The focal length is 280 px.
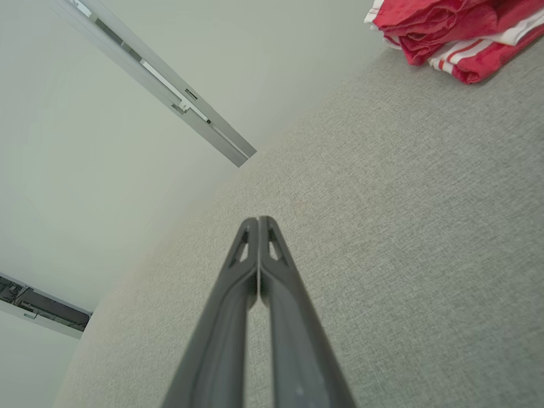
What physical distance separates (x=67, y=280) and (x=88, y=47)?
0.919m

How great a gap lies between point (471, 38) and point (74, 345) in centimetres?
128.2

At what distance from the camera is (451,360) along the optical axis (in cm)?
14.9

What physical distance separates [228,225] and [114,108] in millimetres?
566

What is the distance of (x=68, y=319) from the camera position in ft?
3.875

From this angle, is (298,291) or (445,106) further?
(445,106)

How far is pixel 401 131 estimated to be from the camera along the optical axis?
0.256 meters

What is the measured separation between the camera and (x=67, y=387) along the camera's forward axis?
0.478 m

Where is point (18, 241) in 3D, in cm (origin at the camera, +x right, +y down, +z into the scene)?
(-92.4, 13.6, 93.1)

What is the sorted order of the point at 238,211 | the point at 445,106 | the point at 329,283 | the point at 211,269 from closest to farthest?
the point at 329,283, the point at 445,106, the point at 211,269, the point at 238,211

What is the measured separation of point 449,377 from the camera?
0.478ft

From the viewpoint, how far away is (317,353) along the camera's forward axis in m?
0.059

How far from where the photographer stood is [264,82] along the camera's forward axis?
0.711m

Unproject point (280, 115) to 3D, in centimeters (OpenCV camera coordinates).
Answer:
(2.2, -24.1, 76.7)

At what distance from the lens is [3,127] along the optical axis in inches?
27.48

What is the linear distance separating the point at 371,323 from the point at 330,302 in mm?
33

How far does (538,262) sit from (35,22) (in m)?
0.914

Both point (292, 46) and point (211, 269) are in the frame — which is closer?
point (211, 269)

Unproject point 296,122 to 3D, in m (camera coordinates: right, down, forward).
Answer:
(0.038, -0.129, 0.447)

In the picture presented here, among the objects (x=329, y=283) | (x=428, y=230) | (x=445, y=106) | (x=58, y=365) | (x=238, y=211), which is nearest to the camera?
(x=428, y=230)

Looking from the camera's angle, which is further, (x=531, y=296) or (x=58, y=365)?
(x=58, y=365)

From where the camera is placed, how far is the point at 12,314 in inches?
33.03

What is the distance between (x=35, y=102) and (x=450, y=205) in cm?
92.0
